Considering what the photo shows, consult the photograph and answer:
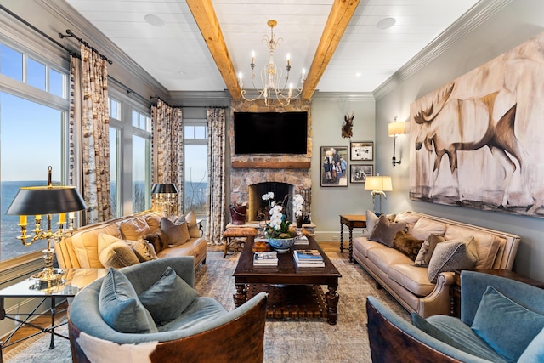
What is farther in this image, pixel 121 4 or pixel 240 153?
pixel 240 153

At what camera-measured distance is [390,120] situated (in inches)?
195

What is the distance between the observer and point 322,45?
3166 mm

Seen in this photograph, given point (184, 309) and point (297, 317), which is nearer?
point (184, 309)

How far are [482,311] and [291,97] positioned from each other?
4585 mm

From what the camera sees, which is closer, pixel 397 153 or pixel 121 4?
pixel 121 4

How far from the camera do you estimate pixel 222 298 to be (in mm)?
3049

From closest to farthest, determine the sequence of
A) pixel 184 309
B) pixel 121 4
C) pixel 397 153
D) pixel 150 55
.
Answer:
pixel 184 309, pixel 121 4, pixel 150 55, pixel 397 153

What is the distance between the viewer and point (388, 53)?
151 inches

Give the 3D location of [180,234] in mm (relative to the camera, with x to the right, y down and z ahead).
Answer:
(-1301, 750, 3717)

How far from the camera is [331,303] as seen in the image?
2.51 m

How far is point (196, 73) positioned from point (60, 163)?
2.56m

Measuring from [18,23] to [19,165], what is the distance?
4.13ft

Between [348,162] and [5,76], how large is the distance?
5.25 meters

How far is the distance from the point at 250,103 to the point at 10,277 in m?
4.43

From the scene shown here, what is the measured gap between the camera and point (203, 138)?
18.8ft

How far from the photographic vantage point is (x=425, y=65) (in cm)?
380

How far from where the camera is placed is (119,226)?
3061 millimetres

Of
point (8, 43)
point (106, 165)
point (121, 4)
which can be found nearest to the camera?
point (8, 43)

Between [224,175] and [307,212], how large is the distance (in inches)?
74.6

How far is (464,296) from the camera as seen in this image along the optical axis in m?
1.84

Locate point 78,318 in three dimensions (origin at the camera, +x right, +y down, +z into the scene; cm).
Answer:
(-81, 57, 109)

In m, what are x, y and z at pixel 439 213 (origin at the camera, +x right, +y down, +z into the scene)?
(2.23, 0.43, 3.48)
